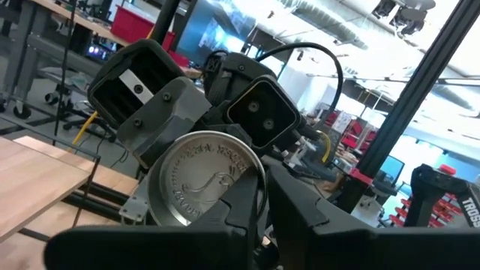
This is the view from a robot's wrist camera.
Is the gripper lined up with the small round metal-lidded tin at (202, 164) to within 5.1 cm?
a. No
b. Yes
b. Yes
